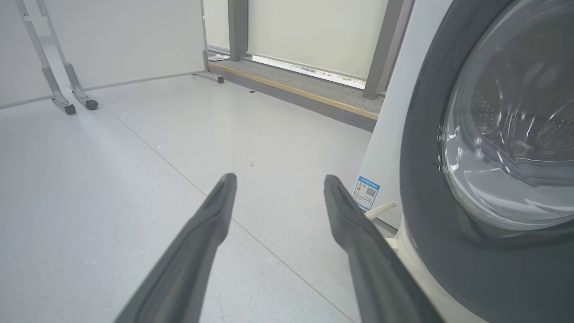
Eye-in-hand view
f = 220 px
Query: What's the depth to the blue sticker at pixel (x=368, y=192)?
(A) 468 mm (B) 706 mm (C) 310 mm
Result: B
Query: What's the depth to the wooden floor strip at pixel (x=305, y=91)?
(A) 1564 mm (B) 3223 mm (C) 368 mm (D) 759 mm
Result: A
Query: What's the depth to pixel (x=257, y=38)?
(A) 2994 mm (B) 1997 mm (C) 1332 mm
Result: B
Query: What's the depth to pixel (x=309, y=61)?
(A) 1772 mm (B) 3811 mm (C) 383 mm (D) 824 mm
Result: A
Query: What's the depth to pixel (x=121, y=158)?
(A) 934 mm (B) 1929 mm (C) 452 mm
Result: A
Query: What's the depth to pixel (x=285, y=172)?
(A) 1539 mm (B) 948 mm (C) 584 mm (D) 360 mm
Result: B
